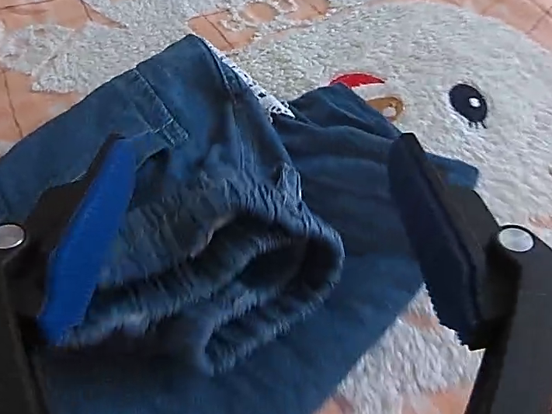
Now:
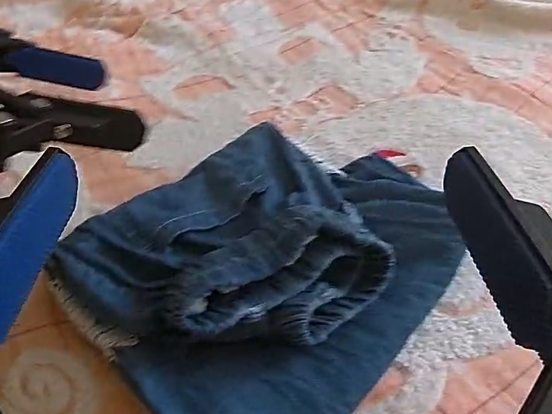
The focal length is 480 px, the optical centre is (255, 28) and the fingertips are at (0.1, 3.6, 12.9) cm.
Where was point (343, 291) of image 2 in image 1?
[268, 298]
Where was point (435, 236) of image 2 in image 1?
[397, 221]
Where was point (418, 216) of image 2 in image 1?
[384, 187]
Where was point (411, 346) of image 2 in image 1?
[361, 371]
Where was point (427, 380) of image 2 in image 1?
out of view
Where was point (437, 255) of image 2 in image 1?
[400, 249]
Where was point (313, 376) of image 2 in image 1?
[216, 412]
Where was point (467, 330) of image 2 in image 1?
[438, 350]
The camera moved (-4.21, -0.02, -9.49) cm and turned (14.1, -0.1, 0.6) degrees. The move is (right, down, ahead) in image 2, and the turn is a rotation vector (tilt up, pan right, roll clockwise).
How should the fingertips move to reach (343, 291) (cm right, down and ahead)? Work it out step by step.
Same point in image 1: (268, 298)
Lens distortion: large, but it has little effect on this depth
Corrected for the turn = (268, 298) rotated by (-14.1, 0.1, -0.6) degrees = (276, 483)
Shift in y = 483 - 291 = 192 px
Pixels from centre = 483 - 28 = 455 px
Depth = (focal length * move down - pixels from centre * move ahead) / shift = (480 * (-0.02) - 455 * (-9.49)) / 192 = (-9.6 - (-4317.95)) / 192 = 4308.35 / 192 = 22.4 cm
Right of the camera ~ 4.7 cm
Down from the camera ~ 14.0 cm
From the fingertips = (right, down, depth) - fingertips = (4.7, 14.0, 22.4) - (0.1, 3.6, 12.9) = (4.6, 10.4, 9.5) cm
If I closed now, would that point be between the fingertips? no
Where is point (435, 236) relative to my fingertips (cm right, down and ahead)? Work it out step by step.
Same point in image 1: (397, 221)
Lens distortion: too large to triangulate
Depth ~ 26.1 cm
Right of the camera ~ 11.1 cm
Down from the camera ~ 12.8 cm
From the fingertips = (right, down, depth) - fingertips = (11.1, 12.8, 26.1) - (0.1, 3.6, 12.9) = (11.0, 9.2, 13.2) cm
If I closed now, would that point be between the fingertips? no
